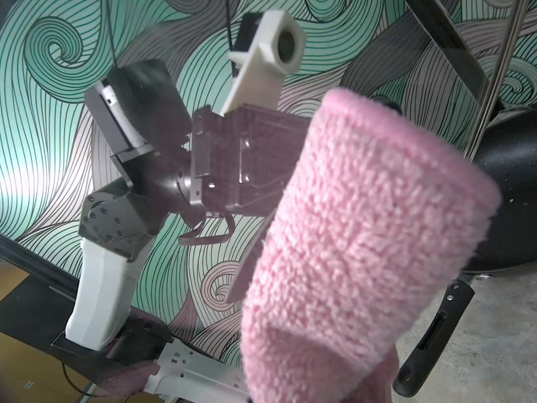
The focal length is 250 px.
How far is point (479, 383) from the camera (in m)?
0.345
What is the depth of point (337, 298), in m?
0.059
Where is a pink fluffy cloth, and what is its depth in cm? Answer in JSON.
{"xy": [388, 208], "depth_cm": 5.3}
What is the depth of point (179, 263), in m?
0.687
